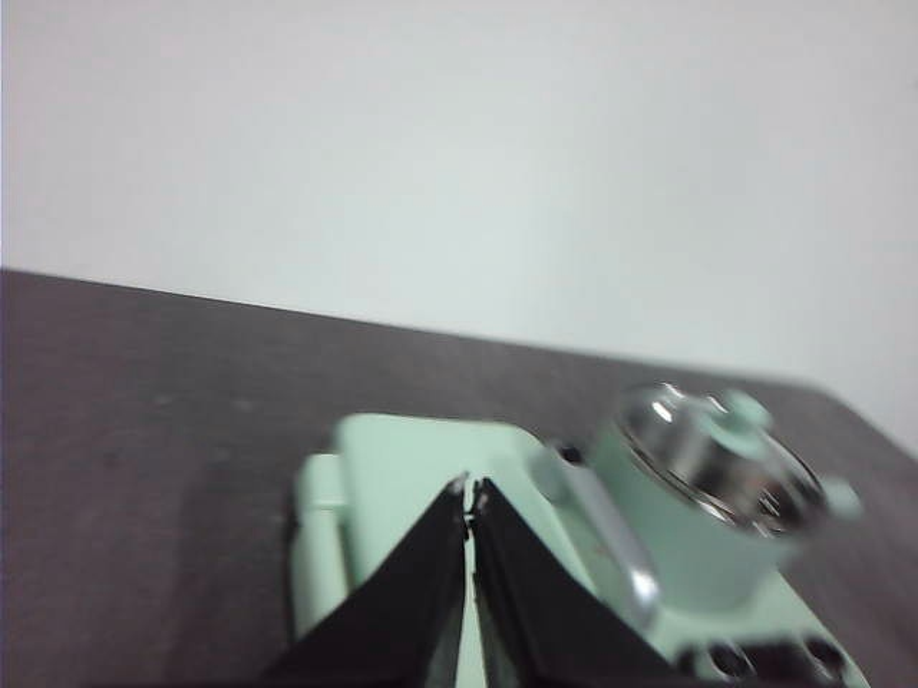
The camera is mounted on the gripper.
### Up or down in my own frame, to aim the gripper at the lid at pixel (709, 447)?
down

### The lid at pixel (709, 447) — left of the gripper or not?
no

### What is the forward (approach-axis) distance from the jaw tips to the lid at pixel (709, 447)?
12.0 in

